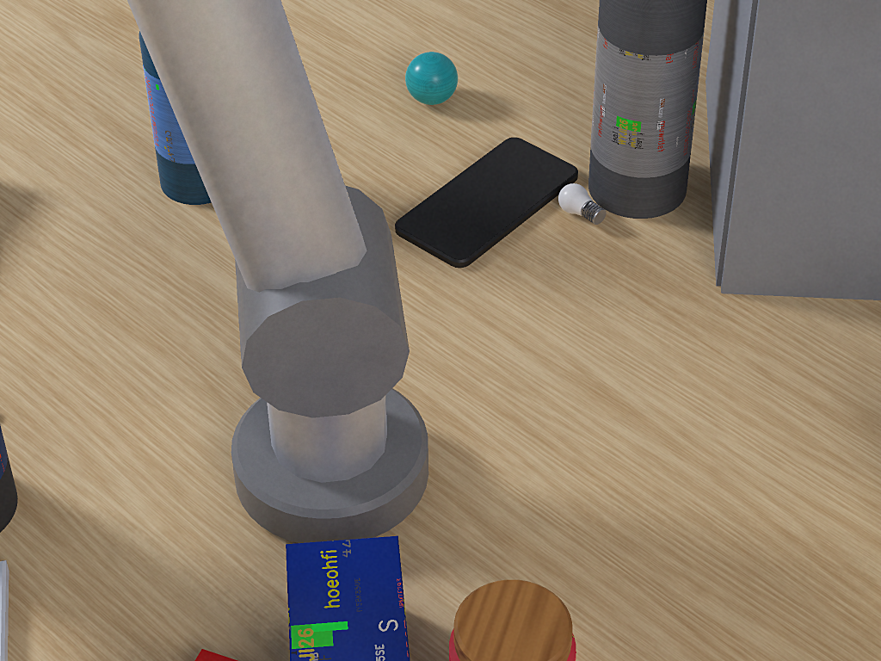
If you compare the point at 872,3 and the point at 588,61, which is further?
the point at 588,61

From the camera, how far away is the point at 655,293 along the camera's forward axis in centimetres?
134.4

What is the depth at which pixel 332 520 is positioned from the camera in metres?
1.15

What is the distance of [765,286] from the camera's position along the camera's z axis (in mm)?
1335

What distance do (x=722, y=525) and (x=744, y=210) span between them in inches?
9.23

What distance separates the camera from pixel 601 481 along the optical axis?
3.980 ft

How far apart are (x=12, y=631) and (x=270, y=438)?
20.1cm

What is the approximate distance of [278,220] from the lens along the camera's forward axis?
101.6 centimetres

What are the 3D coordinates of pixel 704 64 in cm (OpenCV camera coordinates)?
(22.1, -22.3, 154.8)

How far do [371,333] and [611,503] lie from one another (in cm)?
23.2

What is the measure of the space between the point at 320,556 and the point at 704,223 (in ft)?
1.54

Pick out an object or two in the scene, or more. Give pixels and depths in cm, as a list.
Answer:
- phone (485, 202): 140.7 cm

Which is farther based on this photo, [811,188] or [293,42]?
[811,188]

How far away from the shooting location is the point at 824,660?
1109 millimetres

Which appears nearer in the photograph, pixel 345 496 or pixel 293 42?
pixel 293 42

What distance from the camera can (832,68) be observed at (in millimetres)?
1201

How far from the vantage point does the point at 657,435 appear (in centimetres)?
124.3

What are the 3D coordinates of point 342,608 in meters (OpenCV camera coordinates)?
(-0.056, 0.158, 1.053)
